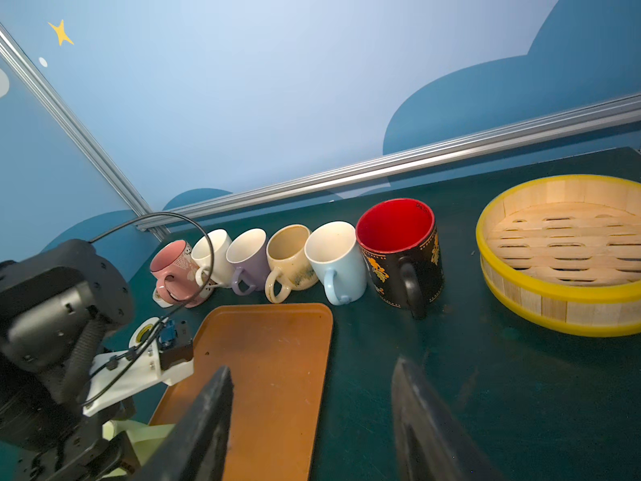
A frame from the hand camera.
What's the spatial distance between the mug at (397,236) and the orange tray at (270,340)? (Unit: centimeters)
25.6 cm
Please estimate the real-world length of the mug at (397,236), taking its longest visible dimension. (Unit: centimeters)
15.3 cm
Say the depth of the mug at (397,236). (Unit: centimeters)
42.5 cm
i need the depth for the orange tray
(Unit: centimeters)
44.2 cm
